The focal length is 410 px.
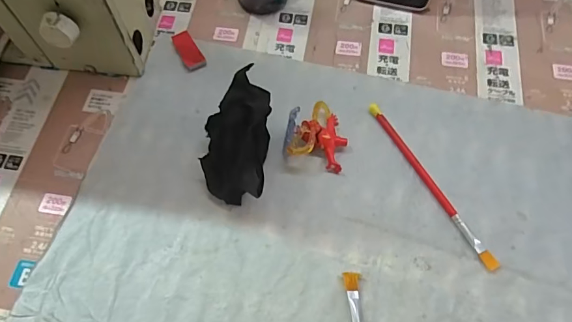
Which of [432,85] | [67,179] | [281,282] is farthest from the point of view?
[432,85]

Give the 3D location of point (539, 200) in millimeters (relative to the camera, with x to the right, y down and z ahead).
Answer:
(192, 30, 318)

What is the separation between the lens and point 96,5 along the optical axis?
30.3 cm

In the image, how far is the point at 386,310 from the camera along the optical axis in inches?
11.20

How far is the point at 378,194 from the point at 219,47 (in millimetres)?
201

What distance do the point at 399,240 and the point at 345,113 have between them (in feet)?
0.377

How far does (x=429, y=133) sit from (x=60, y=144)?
309mm

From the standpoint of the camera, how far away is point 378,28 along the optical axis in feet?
1.306

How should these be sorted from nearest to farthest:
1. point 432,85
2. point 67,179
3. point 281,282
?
point 281,282 < point 67,179 < point 432,85

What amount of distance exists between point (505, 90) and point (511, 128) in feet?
0.128

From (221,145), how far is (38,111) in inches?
7.29

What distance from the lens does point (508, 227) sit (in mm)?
309

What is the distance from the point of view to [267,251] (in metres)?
0.304

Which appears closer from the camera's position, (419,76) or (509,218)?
(509,218)

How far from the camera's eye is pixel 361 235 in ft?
1.013

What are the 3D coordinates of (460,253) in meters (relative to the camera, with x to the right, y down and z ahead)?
(0.126, 0.067, 0.301)

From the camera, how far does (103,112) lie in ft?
1.184

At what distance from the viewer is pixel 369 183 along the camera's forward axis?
326 millimetres

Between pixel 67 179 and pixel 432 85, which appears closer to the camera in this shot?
pixel 67 179

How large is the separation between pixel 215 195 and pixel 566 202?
26.6 cm

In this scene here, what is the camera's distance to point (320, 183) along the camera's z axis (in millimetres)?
328

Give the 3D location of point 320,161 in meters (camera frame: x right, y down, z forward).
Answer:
(0.028, 0.001, 0.335)

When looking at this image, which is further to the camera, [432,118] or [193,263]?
[432,118]
